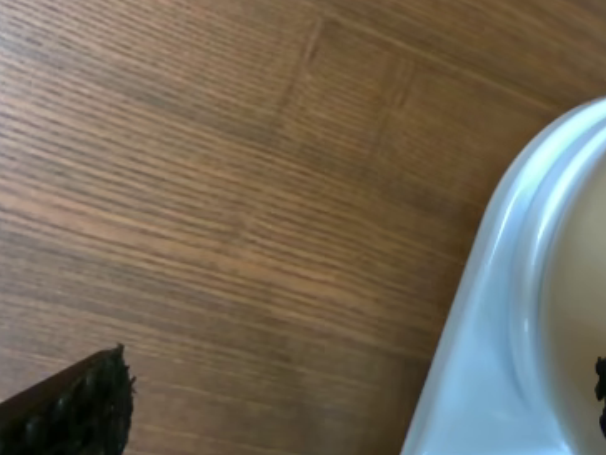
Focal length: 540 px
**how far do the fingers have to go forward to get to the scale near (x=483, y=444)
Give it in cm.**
Around 5.9 cm.

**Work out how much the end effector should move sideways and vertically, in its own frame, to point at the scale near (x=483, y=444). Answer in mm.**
37 mm to the right / 89 mm down.

